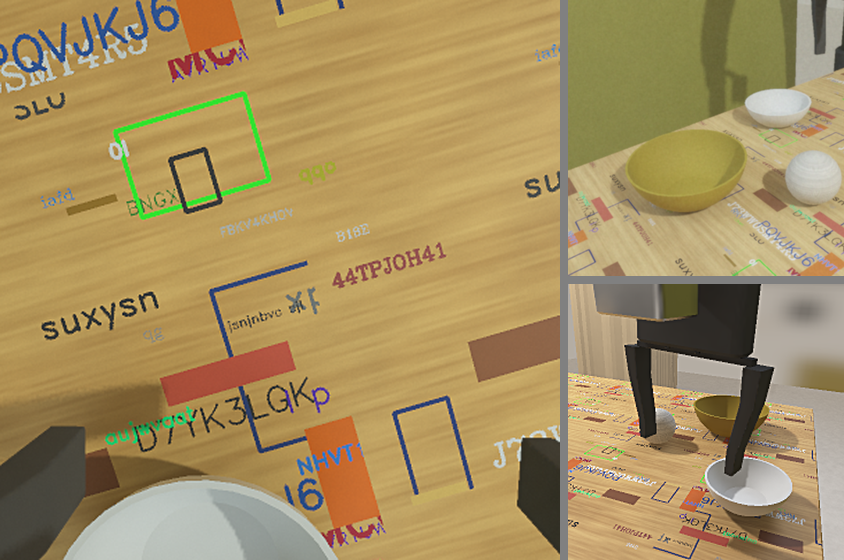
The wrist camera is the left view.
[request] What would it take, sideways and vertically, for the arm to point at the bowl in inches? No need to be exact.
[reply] 1 inch to the left / 3 inches down
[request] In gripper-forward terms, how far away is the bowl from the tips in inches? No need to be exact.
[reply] 4 inches
